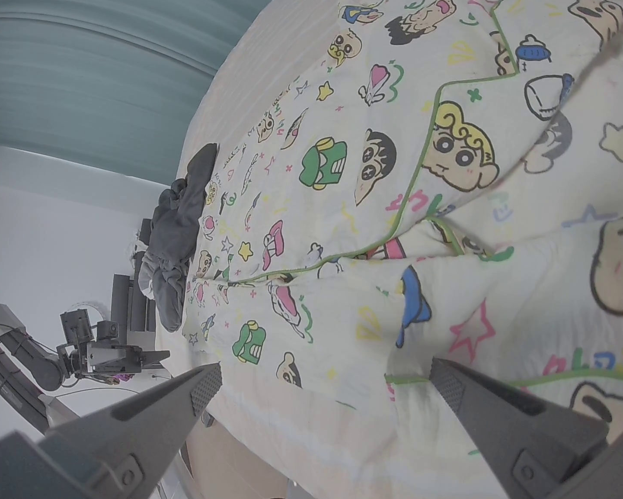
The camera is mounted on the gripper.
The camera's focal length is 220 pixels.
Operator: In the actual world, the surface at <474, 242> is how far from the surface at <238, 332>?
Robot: Approximately 8.9 in.
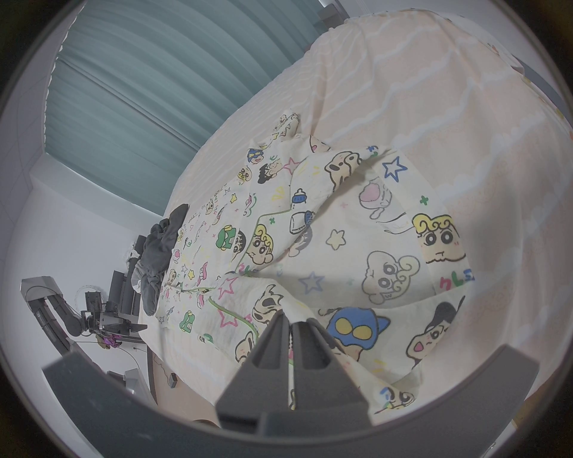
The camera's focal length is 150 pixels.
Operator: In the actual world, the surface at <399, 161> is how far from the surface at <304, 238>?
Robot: Approximately 5.0 in.
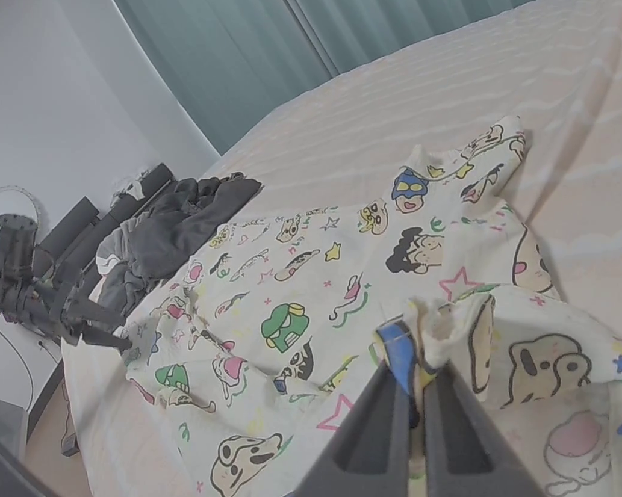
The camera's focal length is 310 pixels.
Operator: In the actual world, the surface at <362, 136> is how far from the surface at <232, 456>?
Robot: Approximately 19.4 in.
